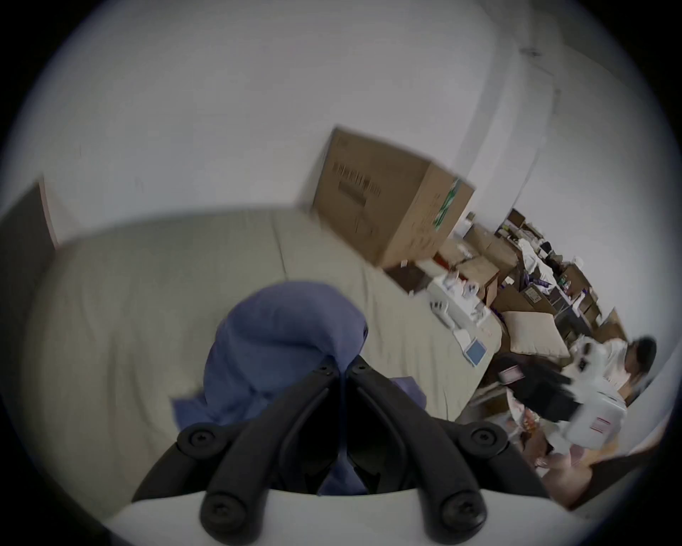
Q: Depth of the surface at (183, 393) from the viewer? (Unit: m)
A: 0.258
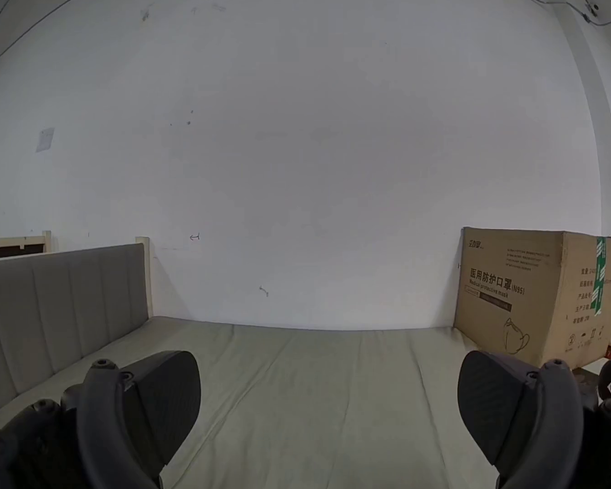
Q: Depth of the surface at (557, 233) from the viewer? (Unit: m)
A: 0.511
